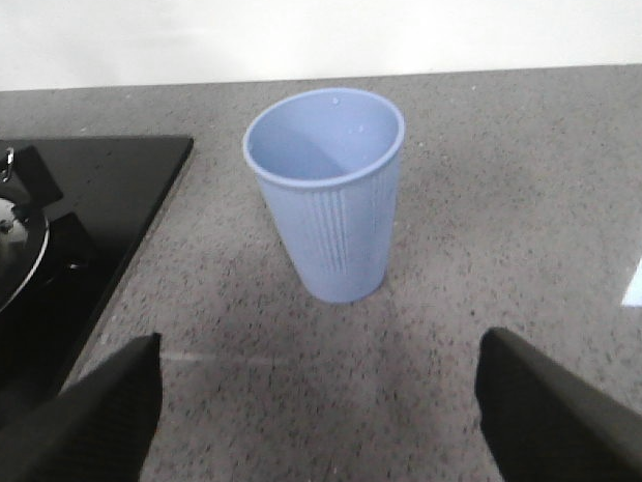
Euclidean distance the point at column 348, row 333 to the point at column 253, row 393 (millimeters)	63
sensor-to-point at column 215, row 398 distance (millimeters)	278
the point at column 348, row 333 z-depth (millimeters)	295
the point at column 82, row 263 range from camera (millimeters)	355
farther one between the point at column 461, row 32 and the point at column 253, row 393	point at column 461, row 32
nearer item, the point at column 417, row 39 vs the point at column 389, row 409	point at column 389, row 409
